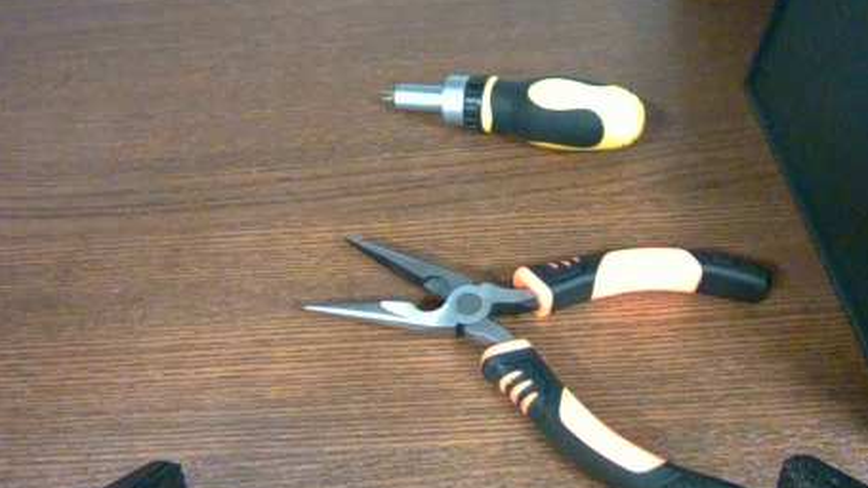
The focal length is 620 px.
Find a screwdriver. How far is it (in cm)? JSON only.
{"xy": [571, 113], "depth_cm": 25.1}
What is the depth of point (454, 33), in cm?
32.5
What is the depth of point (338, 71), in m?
0.311
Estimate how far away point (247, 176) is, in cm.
27.3
